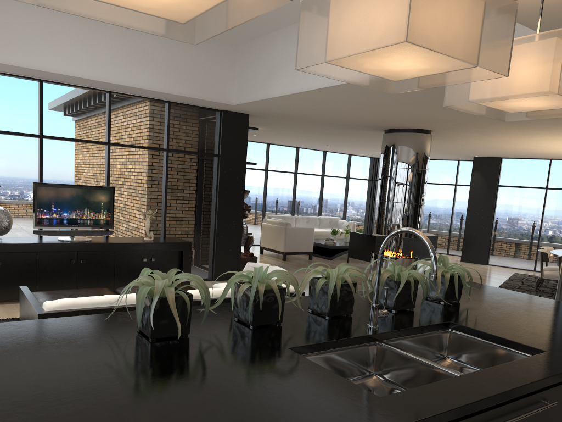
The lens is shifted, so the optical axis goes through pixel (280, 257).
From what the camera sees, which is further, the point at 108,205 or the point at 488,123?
the point at 488,123

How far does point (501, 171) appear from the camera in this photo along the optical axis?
40.1ft

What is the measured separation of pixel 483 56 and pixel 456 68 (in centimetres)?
16

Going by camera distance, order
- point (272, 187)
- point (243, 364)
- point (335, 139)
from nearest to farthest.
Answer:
point (243, 364), point (335, 139), point (272, 187)

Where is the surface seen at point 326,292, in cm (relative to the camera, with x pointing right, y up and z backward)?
(19, -15, -203)

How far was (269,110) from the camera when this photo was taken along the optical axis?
7.35 meters

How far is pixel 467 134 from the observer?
8380 millimetres

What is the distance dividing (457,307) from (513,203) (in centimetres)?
1100

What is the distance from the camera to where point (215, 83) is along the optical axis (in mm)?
6861

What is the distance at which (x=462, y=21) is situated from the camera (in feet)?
5.03

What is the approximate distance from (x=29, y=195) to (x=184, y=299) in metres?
5.62

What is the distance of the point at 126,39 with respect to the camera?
608 cm

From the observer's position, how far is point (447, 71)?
182 centimetres

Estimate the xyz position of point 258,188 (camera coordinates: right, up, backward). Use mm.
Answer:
(-609, 1850, -12948)

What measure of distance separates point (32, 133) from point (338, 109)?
4.07 metres

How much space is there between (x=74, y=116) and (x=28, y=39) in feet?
3.79

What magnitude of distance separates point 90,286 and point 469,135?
6678 millimetres

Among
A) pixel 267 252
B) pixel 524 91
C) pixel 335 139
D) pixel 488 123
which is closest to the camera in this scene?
pixel 524 91

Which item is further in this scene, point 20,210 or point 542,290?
point 542,290

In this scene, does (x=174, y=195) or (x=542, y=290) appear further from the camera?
(x=542, y=290)

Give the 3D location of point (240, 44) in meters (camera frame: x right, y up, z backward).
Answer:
(-0.57, 3.01, -6.87)

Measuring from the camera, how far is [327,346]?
5.67 feet

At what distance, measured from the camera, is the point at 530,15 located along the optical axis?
9.63 feet
